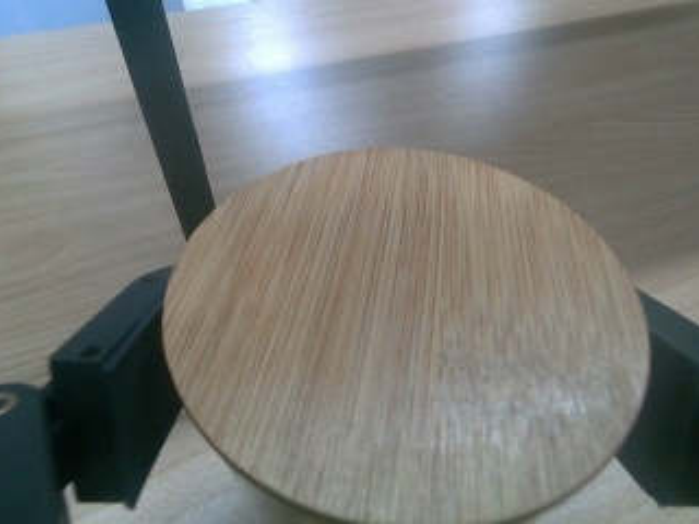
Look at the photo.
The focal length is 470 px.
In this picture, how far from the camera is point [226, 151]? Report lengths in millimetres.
241 millimeters
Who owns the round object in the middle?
The photo can't tell.
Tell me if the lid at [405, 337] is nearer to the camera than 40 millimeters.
No
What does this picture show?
A round, light brown piece with a striped wood grain fills the middle of the view, with dark gripper parts on both sides and a pale wood-grain surface behind it.
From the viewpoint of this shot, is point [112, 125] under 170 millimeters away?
No
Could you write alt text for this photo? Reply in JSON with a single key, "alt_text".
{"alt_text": "Close-up of a round, wood-grained disc between dark gripper parts, above a light wood-grain surface"}
